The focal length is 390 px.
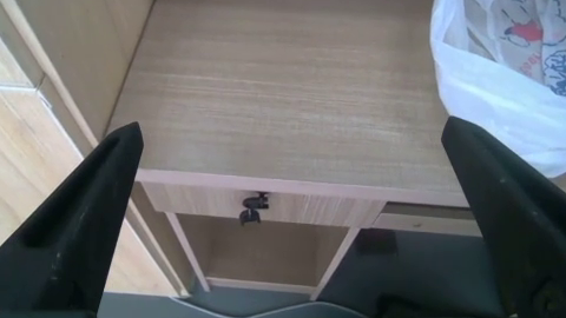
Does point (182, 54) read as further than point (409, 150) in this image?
Yes

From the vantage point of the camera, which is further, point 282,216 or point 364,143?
point 282,216

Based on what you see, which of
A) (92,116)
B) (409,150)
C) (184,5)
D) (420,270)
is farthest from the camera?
(420,270)

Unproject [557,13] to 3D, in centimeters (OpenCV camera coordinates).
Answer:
(35.8, -19.1, 52.3)

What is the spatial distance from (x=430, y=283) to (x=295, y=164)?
0.820 metres

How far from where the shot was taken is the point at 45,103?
30.2 cm

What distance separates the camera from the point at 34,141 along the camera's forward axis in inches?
13.73

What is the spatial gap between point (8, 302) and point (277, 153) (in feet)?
1.119

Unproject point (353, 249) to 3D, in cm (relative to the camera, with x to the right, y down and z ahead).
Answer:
(19.1, 24.7, 108.0)

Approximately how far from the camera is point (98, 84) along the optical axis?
0.376 metres

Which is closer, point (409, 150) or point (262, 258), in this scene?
point (409, 150)

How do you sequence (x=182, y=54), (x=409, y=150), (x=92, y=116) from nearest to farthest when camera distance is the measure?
(x=92, y=116) → (x=409, y=150) → (x=182, y=54)

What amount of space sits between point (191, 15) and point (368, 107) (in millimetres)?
264

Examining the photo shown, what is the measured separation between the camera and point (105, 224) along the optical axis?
9.8cm

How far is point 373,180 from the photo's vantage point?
0.395 meters

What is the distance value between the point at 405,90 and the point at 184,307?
77.7 centimetres

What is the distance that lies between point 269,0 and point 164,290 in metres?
0.674

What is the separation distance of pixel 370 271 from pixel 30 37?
0.972 meters

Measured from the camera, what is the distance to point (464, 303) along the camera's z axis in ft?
3.393

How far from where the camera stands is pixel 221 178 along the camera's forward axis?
38.6 centimetres

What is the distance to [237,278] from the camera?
90.4 centimetres

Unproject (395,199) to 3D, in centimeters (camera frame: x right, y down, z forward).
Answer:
(11.4, 4.2, 40.4)

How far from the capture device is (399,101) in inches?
17.91
